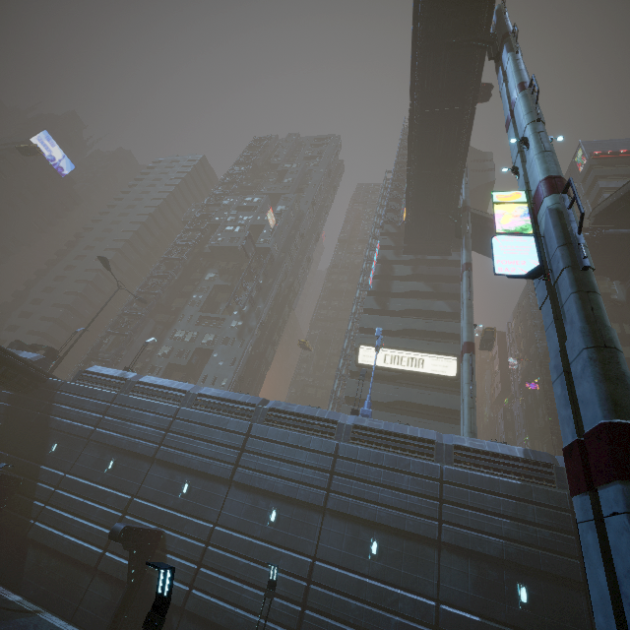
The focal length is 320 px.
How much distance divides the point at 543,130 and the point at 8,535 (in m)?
37.0

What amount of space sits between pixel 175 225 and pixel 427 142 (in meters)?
66.2

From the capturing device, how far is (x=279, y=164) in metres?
72.1

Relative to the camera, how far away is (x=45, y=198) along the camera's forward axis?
258 feet

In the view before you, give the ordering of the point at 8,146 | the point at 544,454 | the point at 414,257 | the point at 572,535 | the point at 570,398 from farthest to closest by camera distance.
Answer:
the point at 8,146
the point at 414,257
the point at 544,454
the point at 572,535
the point at 570,398

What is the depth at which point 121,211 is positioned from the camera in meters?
75.2

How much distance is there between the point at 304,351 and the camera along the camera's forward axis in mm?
70812

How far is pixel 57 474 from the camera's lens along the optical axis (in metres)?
21.7

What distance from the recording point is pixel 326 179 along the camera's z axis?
7100cm

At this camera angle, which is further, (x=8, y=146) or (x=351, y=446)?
(x=8, y=146)

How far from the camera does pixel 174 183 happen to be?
258 feet

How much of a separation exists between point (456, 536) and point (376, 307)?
88.7 ft

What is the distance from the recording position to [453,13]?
948 inches

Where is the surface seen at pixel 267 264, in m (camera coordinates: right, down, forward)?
(-8.06, -8.55, 53.16)

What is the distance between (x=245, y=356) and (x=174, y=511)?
25273 millimetres

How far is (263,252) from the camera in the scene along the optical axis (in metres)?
52.3

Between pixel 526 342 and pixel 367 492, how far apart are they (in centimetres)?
4176

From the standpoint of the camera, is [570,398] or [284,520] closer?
[570,398]

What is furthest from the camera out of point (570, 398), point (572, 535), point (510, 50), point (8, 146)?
point (8, 146)

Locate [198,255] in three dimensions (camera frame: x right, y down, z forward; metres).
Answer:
(-21.13, -10.79, 57.06)

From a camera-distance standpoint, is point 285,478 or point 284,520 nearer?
point 284,520

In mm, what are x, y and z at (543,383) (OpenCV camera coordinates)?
(28767, 8599, 39594)

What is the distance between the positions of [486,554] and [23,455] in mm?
30998
